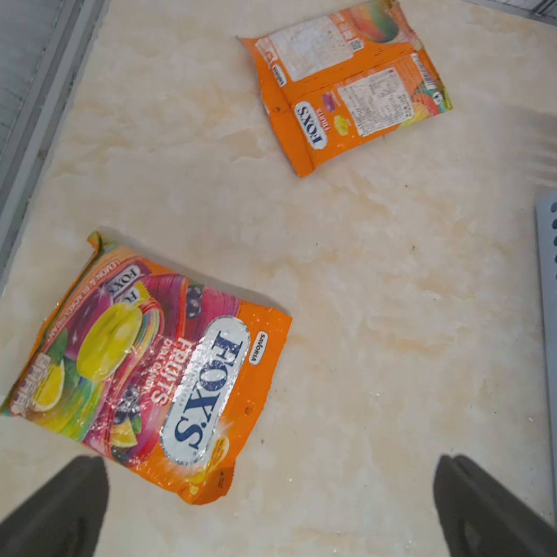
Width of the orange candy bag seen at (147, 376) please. For the orange candy bag seen at (147, 376), the width is 161 millimetres.
